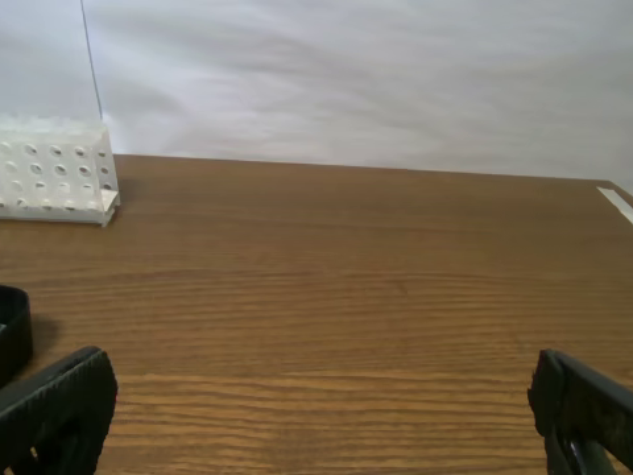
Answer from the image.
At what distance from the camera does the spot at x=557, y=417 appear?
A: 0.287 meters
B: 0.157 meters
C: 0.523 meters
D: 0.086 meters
D
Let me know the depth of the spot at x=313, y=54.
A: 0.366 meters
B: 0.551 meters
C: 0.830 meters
B
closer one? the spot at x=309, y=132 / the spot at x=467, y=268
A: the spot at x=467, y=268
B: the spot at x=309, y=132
A
